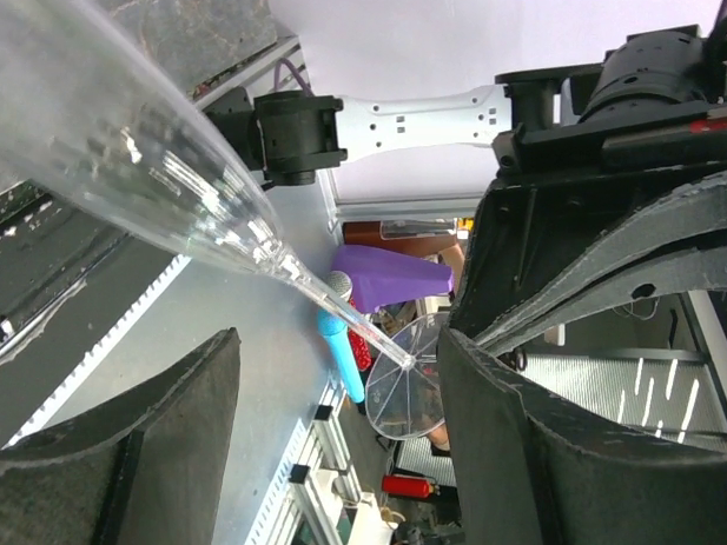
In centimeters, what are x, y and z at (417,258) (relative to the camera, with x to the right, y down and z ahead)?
(9.2, -2.4, 88.1)

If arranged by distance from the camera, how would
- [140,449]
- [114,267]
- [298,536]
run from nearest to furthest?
1. [140,449]
2. [114,267]
3. [298,536]

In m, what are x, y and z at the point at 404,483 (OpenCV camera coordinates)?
(0.337, 1.739, 4.193)

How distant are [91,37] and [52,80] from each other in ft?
0.047

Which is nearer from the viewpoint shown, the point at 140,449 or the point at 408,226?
the point at 140,449

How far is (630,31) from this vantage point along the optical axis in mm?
656

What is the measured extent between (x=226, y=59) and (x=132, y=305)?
315mm

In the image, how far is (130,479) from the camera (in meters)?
0.070

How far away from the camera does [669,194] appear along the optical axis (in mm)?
182

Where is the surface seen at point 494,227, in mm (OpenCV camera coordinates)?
(57, -20, 226)

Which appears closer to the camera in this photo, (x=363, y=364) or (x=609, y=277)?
(x=609, y=277)

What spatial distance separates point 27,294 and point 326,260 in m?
0.545

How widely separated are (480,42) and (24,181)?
0.590 metres

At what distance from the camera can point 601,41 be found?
67.0 cm

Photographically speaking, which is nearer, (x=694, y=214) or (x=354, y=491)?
(x=694, y=214)

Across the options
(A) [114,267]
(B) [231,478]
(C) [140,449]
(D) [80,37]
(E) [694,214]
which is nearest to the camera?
(C) [140,449]

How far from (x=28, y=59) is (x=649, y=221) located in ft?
0.647

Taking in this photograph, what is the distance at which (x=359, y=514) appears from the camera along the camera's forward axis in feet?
3.054

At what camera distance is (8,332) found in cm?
33.2

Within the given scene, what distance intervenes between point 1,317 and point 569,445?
1.225 feet

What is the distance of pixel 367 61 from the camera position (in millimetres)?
756

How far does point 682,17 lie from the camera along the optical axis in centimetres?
63.5

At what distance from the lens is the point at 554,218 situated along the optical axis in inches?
8.58
